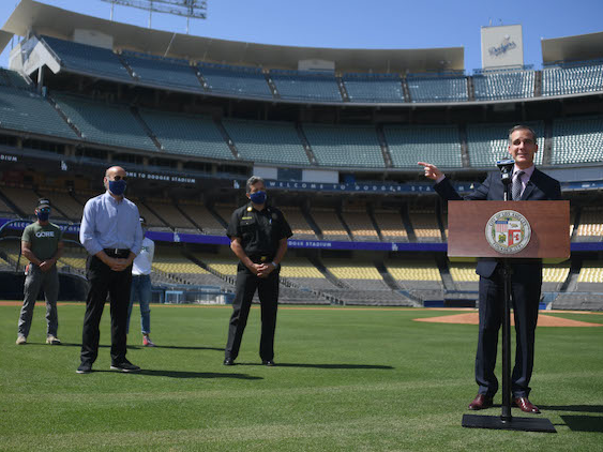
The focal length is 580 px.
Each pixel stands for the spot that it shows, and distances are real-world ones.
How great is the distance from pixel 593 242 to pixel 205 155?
30.3 meters

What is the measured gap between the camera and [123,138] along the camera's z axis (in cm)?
4515

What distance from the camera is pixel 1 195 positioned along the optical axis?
4109 cm

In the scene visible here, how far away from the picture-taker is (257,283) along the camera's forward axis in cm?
728

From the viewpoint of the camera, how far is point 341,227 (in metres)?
48.8

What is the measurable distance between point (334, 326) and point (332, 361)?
829cm

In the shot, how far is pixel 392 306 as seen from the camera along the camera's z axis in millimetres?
37795

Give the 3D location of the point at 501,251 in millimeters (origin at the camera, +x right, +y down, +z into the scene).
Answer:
(1427, 179, 4098)

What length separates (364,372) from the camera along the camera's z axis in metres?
6.56

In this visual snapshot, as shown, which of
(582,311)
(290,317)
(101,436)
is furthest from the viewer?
(582,311)

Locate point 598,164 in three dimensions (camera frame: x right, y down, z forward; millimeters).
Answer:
(22796, -4733, 44123)

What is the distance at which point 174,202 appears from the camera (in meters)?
48.9

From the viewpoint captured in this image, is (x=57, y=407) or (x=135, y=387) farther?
(x=135, y=387)

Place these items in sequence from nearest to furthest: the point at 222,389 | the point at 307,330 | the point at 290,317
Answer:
the point at 222,389 → the point at 307,330 → the point at 290,317

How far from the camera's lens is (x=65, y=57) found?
46222mm

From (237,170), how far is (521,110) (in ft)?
83.7

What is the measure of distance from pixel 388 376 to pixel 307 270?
126 ft

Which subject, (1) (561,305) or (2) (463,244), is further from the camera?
(1) (561,305)

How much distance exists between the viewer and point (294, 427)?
382 cm

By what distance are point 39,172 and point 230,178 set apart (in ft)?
47.7

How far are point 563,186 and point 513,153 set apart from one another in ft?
139

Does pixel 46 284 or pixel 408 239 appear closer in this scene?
pixel 46 284

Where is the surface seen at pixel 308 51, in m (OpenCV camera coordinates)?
(0.72, -16.72, 55.40)
